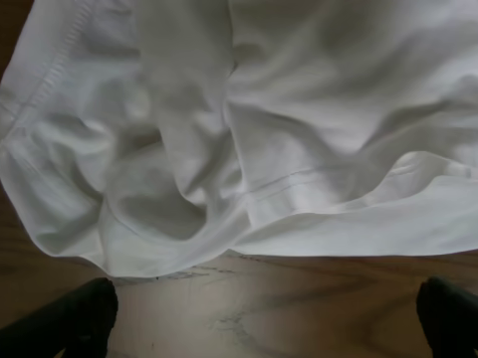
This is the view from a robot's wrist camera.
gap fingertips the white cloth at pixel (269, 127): 10.9 centimeters.
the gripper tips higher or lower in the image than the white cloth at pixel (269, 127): Lower.
